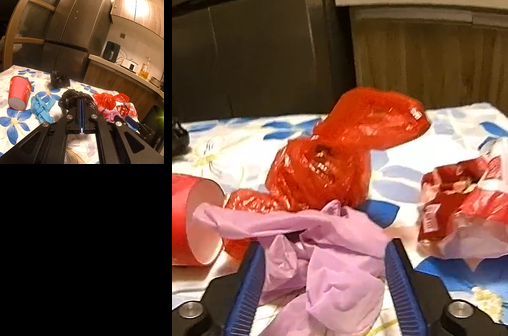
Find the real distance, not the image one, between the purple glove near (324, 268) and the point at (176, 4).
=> Approximately 109.7 cm.
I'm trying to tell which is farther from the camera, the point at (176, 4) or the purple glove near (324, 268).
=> That would be the point at (176, 4).
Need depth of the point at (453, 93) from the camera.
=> Close to 73.5 cm.
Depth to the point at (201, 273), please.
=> Roughly 17.2 cm from the viewpoint.
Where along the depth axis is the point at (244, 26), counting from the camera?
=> The camera is 78.8 cm from the point at (244, 26).
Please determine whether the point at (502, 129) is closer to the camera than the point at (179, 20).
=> yes
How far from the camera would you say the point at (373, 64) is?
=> 80.6 cm.
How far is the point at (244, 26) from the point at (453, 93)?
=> They're about 56.5 cm apart.
